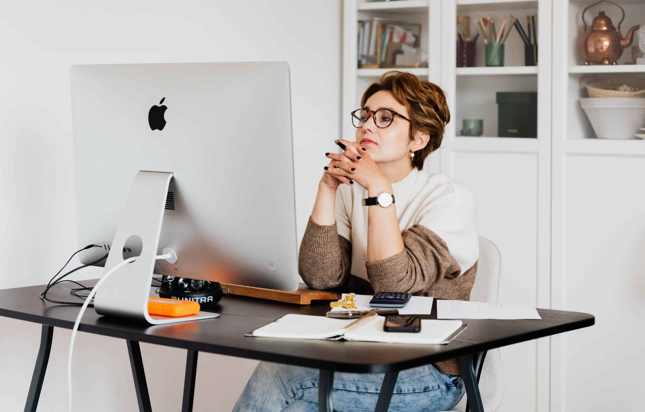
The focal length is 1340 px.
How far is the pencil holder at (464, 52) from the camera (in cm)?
511.8
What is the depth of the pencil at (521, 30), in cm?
492.2
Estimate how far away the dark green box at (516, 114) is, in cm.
494.8
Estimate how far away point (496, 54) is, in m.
5.069
